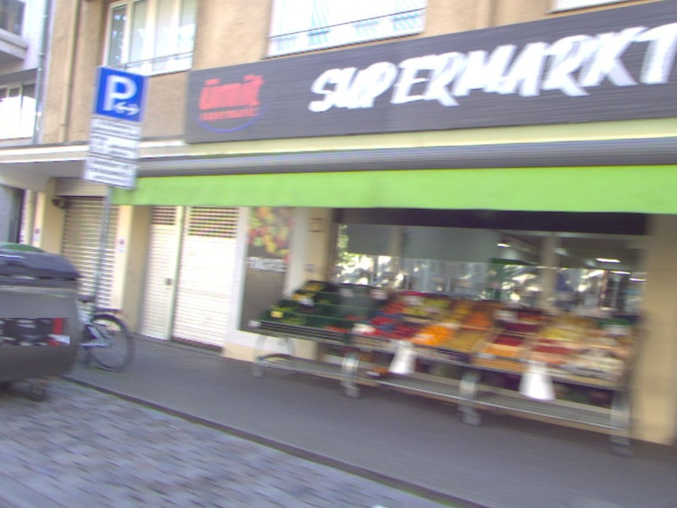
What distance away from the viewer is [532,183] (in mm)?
4671

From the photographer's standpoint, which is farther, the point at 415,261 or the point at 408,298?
the point at 415,261

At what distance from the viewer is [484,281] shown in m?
13.1

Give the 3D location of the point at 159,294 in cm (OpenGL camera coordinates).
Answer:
(-340, -78, -1213)

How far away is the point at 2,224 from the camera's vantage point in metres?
17.2

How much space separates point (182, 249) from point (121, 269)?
55.1 inches

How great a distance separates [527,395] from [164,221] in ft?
30.0

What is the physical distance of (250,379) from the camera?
828 centimetres

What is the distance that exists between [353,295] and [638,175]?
490cm

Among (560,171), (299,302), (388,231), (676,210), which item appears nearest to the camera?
(676,210)

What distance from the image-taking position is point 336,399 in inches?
286

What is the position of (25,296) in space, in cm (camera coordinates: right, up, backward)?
(-289, -41, -607)

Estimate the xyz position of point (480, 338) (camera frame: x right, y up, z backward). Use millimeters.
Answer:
(1641, -930, -6731)

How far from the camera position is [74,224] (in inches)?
573

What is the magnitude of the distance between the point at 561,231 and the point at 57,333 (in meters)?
5.53

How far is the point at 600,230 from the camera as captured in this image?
6614mm

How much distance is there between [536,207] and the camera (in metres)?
4.61

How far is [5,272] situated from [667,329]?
256 inches

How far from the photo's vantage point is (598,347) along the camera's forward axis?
232 inches

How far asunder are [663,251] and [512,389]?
2373 mm

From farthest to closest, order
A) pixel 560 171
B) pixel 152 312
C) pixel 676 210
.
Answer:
pixel 152 312 > pixel 560 171 > pixel 676 210

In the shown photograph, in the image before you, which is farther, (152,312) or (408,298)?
(152,312)

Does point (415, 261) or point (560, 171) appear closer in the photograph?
point (560, 171)
